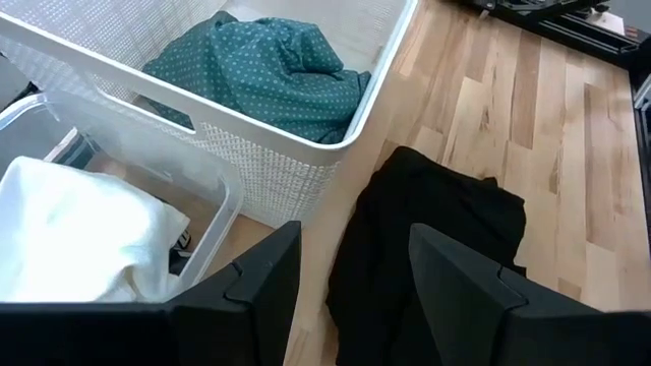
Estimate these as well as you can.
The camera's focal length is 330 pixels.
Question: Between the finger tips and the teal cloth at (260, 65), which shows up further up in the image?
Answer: In the image, the teal cloth at (260, 65) appears further up.

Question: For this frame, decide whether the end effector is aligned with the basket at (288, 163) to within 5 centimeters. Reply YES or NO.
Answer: YES

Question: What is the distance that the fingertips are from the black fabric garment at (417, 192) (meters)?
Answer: I estimate 0.307 meters.

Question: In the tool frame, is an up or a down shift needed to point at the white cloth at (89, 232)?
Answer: To aim directly at the white cloth at (89, 232), the end effector must shift, in its own frame, down.

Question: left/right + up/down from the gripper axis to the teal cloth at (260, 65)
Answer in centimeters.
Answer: Aligning the claw with the teal cloth at (260, 65) in the gripper's own frame takes 7.9 centimeters to the left and 5.6 centimeters up.

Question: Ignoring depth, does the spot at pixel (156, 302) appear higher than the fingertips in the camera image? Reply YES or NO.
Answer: NO.

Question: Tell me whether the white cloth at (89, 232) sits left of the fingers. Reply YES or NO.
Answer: YES

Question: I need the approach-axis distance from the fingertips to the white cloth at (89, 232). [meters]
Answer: About 0.096 meters.

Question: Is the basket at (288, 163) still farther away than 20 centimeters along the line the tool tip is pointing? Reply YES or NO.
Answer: NO

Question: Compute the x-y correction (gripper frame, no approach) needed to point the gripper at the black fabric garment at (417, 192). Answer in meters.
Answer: Move 0.098 meters to the right and 0.089 meters down.

